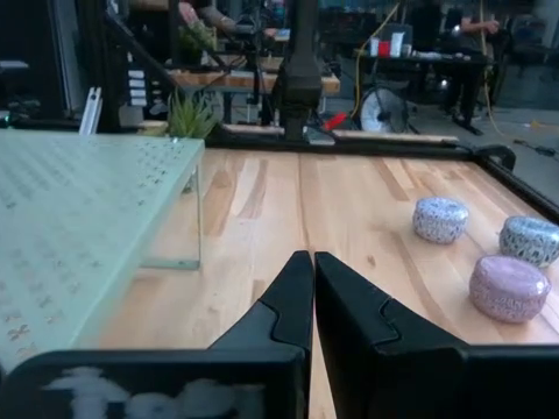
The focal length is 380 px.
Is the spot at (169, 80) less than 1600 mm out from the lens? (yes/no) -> yes
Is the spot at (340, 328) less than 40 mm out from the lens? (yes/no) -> no
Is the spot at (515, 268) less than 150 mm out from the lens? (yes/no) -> no
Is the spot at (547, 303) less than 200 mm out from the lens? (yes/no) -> no
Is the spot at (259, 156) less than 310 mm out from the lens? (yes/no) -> no
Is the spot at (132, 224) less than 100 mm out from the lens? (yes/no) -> no
